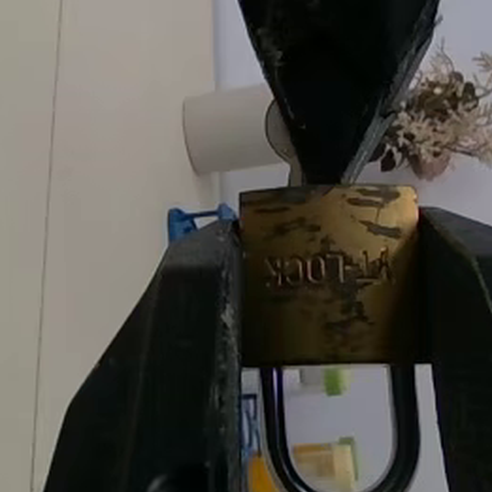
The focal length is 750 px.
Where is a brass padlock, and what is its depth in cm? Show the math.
Pixel: (328, 251)
Endpoints: (328, 188), (333, 363)
Size in pixels = √((333 − 328)² + (363 − 188)²) = 175 px
Actual size ≈ 2.2 cm
Distance from the camera = focal length × actual size ÷ size in pixels = 750 × 2.2 ÷ 175 = 9.4 cm
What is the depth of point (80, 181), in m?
0.401
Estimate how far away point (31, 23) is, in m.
0.367
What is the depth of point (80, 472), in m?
0.061
